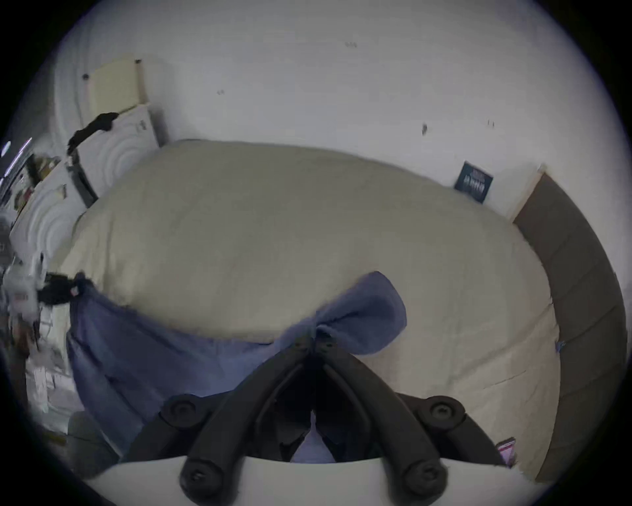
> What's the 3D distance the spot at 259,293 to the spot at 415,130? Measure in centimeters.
79.5 centimeters.
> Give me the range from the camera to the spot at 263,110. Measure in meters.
0.693 meters.
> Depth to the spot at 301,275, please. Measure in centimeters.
32.2 centimeters.
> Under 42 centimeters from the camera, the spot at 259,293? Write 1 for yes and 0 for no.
1
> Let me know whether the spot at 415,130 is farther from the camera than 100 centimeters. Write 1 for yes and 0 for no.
0
